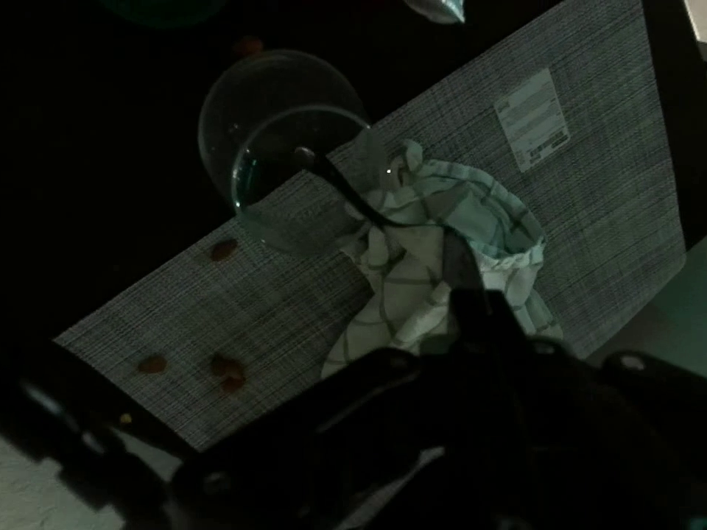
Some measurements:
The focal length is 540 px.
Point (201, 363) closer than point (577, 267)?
Yes.
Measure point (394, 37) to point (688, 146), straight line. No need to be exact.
Point (394, 37) and point (688, 146) are 0.27 metres apart.
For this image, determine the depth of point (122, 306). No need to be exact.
Relative to the camera, point (122, 306) sits at a depth of 0.35 metres.
